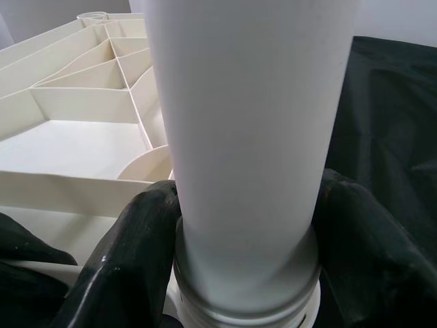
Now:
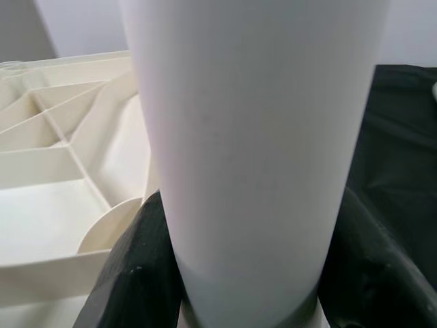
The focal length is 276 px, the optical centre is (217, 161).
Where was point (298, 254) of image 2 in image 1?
[277, 191]
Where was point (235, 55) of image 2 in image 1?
out of view
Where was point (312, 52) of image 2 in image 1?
out of view
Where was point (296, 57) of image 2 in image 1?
out of view
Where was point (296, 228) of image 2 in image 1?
[278, 165]
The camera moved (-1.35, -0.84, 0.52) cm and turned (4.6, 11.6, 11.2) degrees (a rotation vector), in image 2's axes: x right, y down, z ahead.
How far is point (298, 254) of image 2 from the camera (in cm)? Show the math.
Same point in image 1: (277, 191)
Lens distortion: small
Without the rotation = (277, 191) rotated by (-4.6, -11.6, -11.2) degrees = (228, 206)
Parallax in x = 228 - 298 = -70 px
Pixels from centre = 228 - 217 = 11 px
Depth = (focal length · move right - pixels from centre · move ahead) / parallax = (276 · (-1.35) - 11 · 0.52) / (-70) = (-372.6 - 5.72) / (-70) = -378.32 / (-70) = 5.4 cm
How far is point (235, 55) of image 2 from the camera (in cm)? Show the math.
Same point in image 1: out of view, so can't triangulate
Depth ≈ 3.9 cm
